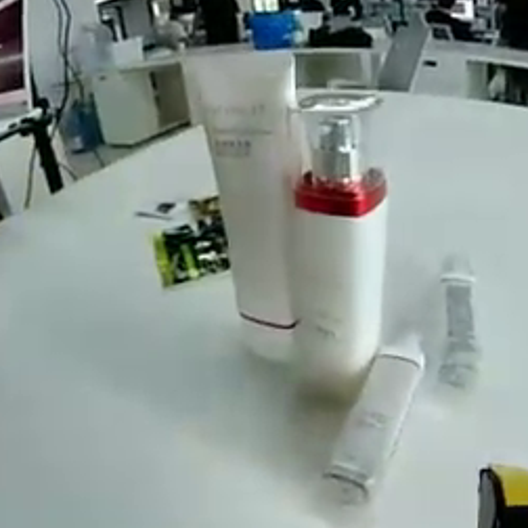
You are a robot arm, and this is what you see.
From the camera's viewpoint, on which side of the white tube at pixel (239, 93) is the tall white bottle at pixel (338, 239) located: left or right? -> right
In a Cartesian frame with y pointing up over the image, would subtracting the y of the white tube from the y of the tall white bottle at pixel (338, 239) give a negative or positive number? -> negative
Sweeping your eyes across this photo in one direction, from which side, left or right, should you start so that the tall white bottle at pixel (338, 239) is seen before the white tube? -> right
